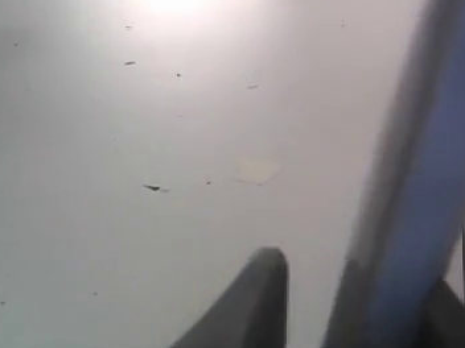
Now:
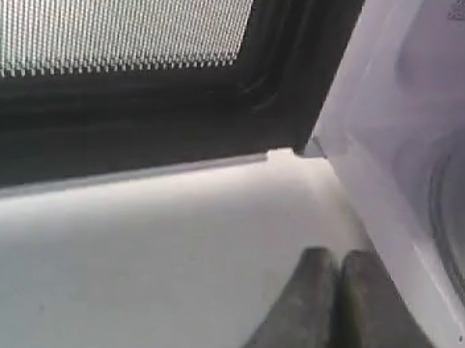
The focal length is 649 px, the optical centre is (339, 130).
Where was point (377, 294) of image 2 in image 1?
on the gripper
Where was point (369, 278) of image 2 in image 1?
on the gripper
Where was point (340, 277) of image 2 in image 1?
on the gripper
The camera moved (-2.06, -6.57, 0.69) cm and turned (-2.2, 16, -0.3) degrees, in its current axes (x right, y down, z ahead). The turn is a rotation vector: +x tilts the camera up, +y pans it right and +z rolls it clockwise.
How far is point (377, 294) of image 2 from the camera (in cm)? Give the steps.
Same point in image 1: it moves with the camera, so can't triangulate
Estimated depth ≈ 9.8 cm
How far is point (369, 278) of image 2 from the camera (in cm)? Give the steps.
Same point in image 1: it moves with the camera, so can't triangulate
Estimated depth ≈ 10.3 cm
